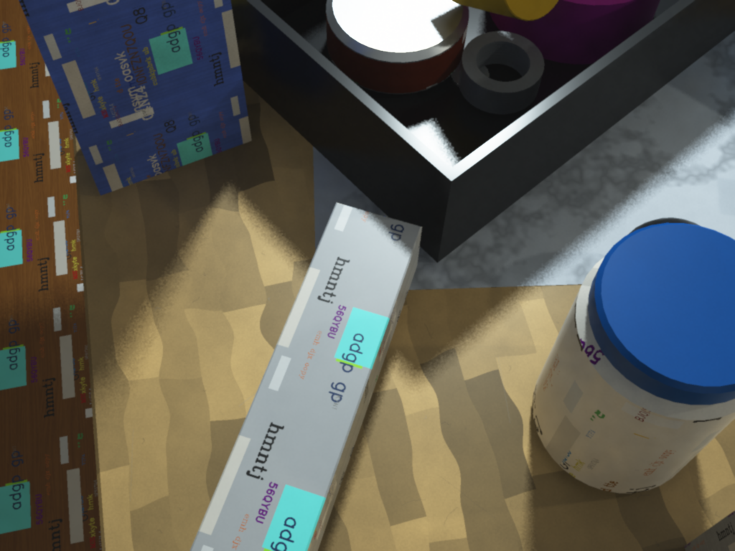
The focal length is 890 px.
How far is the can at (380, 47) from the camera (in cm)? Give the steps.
Actual size ≈ 8.1 cm
Edge pixels: (327, 47), (464, 47)
Size in the image = 464 - 327 = 137 px
Distance from the camera = focal length * actual size / size in the image = 890 * 8.1 / 137 = 52.6 cm
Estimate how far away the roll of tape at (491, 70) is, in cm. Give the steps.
Actual size ≈ 4.7 cm
Edge pixels: (461, 66), (540, 79)
Size in the image = sqrt((540 - 461)^2 + (79 - 66)^2) = 80 px
Distance from the camera = focal length * actual size / size in the image = 890 * 4.7 / 80 = 52.3 cm
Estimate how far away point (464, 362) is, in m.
0.451
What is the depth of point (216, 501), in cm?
37.2
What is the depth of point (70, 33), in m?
0.399
